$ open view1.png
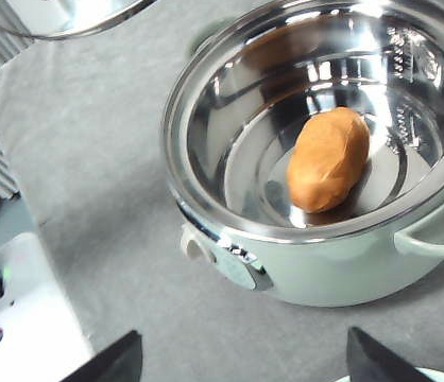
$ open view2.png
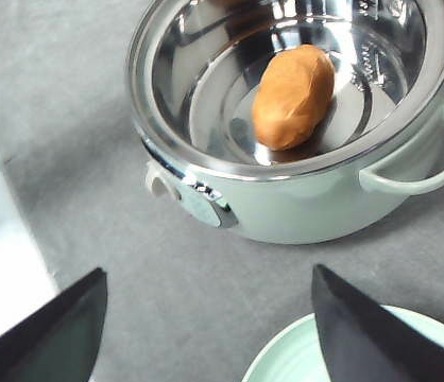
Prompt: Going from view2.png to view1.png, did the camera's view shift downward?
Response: no

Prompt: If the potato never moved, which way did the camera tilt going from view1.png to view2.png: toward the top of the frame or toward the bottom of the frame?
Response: toward the bottom of the frame

